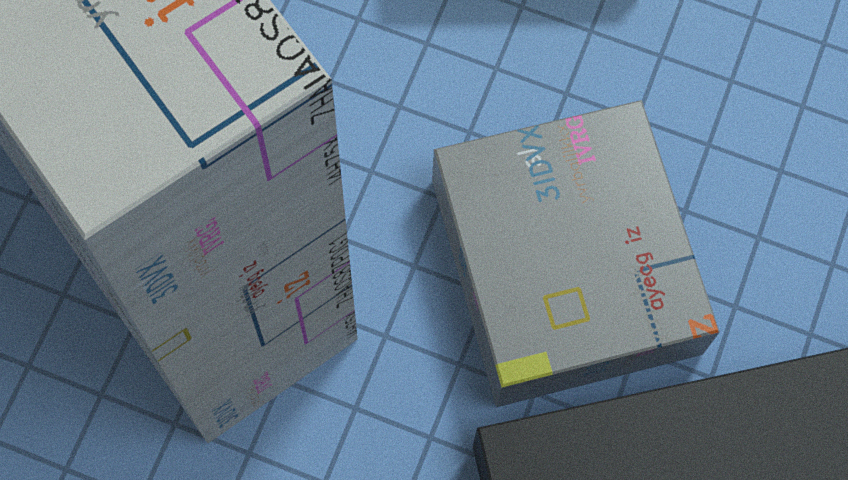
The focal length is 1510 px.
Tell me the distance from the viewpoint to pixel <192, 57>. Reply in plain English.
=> Relative to the camera, pixel <192, 57> sits at a depth of 12.6 in.
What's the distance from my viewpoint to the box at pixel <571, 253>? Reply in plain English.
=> From the lens, the box at pixel <571, 253> is about 19.5 in away.
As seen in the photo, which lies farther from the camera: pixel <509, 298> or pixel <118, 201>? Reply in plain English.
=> Of pixel <509, 298> and pixel <118, 201>, the more remote from the camera is pixel <509, 298>.
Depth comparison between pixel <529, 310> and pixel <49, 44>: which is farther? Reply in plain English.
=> Measured from the camera, the farther of pixel <529, 310> and pixel <49, 44> is pixel <529, 310>.
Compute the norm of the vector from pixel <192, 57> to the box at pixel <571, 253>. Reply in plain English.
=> Taking depth into account, pixel <192, 57> and the box at pixel <571, 253> are 8.1 in apart.
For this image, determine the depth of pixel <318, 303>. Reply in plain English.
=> Seen from the camera, pixel <318, 303> lies at a depth of 17.7 in.
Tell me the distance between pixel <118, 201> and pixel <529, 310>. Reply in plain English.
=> distance from pixel <118, 201> to pixel <529, 310> is roughly 8.2 in
